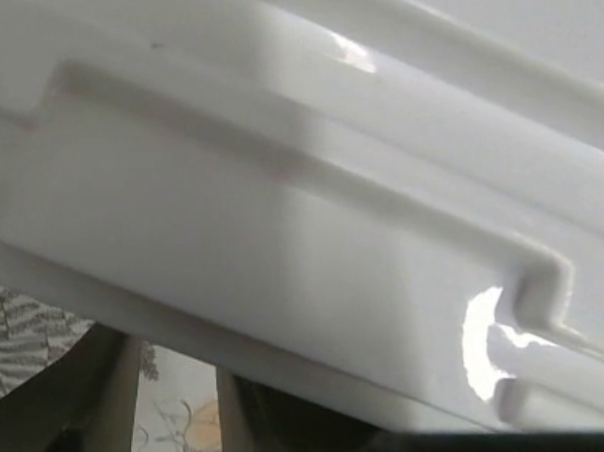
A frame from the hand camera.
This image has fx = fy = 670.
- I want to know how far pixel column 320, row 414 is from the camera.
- approx. 86 mm
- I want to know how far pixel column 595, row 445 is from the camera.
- approx. 36 mm
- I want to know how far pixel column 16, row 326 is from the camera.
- approx. 198 mm
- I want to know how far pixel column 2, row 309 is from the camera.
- approx. 198 mm
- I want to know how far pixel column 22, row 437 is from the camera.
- approx. 71 mm
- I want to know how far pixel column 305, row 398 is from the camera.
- approx. 91 mm
